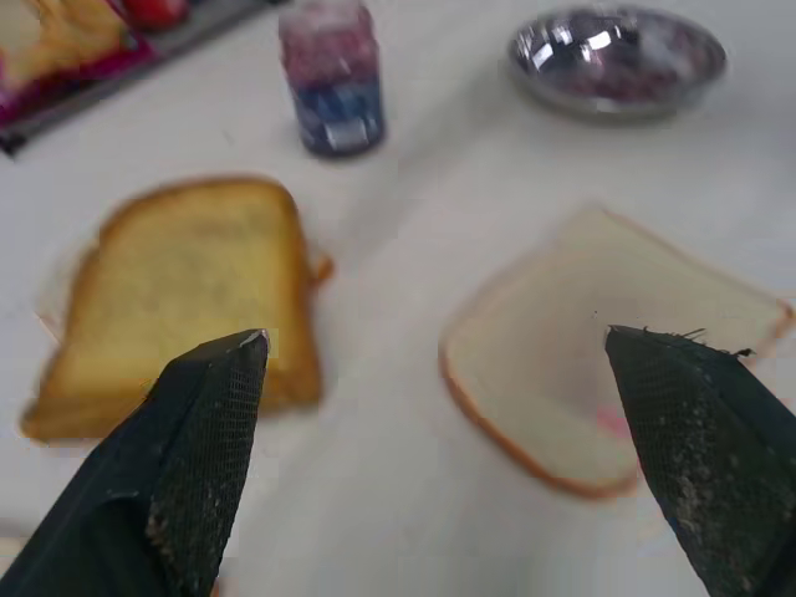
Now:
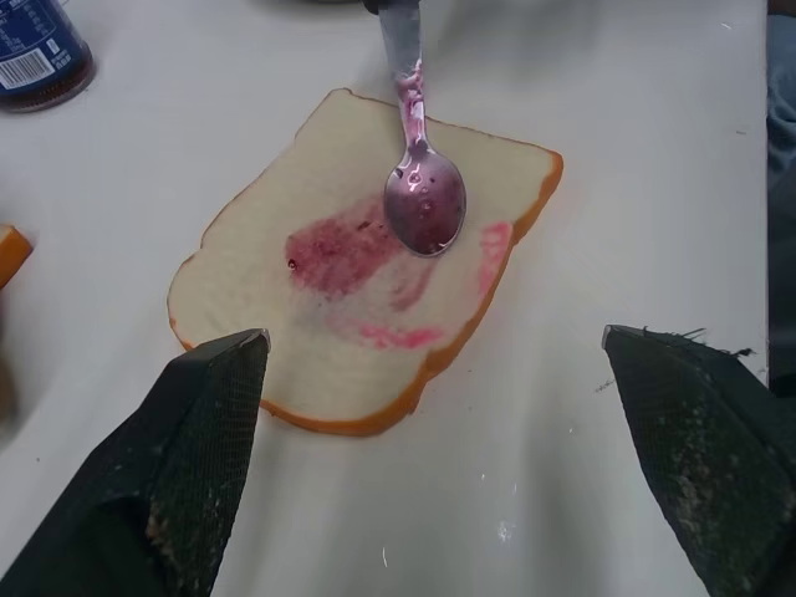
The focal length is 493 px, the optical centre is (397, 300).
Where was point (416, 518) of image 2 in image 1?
[622, 579]
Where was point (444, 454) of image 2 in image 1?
[652, 536]
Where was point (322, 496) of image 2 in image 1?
[547, 536]
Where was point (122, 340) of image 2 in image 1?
[397, 364]
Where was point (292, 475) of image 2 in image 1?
[524, 512]
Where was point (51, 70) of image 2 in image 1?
[365, 138]
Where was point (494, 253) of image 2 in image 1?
hidden
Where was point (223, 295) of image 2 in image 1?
[489, 354]
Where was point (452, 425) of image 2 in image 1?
[661, 514]
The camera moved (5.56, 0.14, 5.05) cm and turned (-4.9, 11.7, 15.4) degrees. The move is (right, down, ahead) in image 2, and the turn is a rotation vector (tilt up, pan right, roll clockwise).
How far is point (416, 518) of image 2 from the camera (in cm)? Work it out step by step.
Same point in image 1: (622, 579)
Lens distortion: small
Without the rotation = (622, 579) rotated by (4.9, -11.7, -15.4) degrees = (556, 459)
Disparity in x = 556 - 416 = 140 px
Pixels from centre = 556 - 397 = 159 px
Depth = (focal length · move right - pixels from centre · move ahead) / disparity = (493 · 5.56 - 159 · 5.05) / 140 = (2741.08 - 802.95) / 140 = 1938.13 / 140 = 13.8 cm
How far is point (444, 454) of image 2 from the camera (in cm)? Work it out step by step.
Same point in image 1: (652, 536)
Lens distortion: small
Without the rotation = (652, 536) rotated by (4.9, -11.7, -15.4) degrees = (571, 415)
Disparity in x = 571 - 444 = 127 px
Pixels from centre = 571 - 397 = 174 px
Depth = (focal length · move right - pixels from centre · move ahead) / disparity = (493 · 5.56 - 174 · 5.05) / 127 = (2741.08 - 878.7) / 127 = 1862.38 / 127 = 14.7 cm
